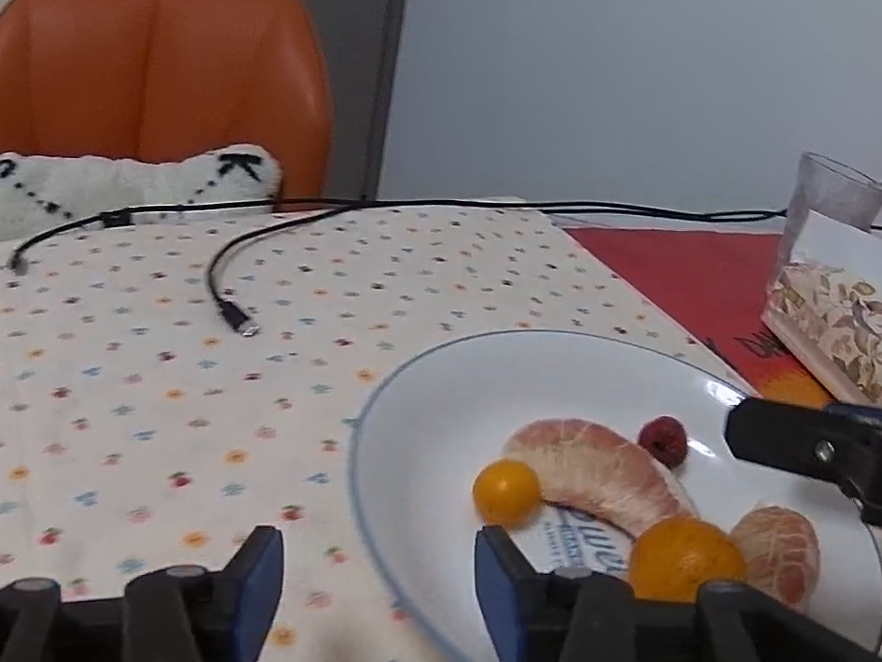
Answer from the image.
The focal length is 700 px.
Q1. which direction does the peeled tangerine need to be dragged to reach the white plate @ <577, 352>, right or left?
A) right
B) left
A1. B)

Q2. With the peeled tangerine as the goal, is the required motion of the small orange kumquat to the left or to the right in the image?
A) left
B) right
A2. B)

Q3. vertically in the picture, does the red fruit @ <663, 440> go down or up to reach the peeled tangerine?
A) down
B) up
A3. A)

Q4. Do you think the small orange kumquat is too wide for the gripper fingers if they open to 0.06 m?
A) Yes
B) No
A4. B)

Q5. Which horizontal direction does the red fruit @ <663, 440> take toward the small orange kumquat in this image, right or left?
A) left
B) right
A5. A)

Q6. Toward the peeled pomelo segment, does the white plate @ <577, 352> need to move up or down in the image?
A) down
B) up
A6. A)

Q7. With respect to the picture, does the small orange kumquat head down or up to reach the white plate @ <577, 352>?
A) up
B) down
A7. A)

Q8. State whether the peeled pomelo segment lies to the right or left of the peeled tangerine as seen in the image.
A) right
B) left
A8. B)

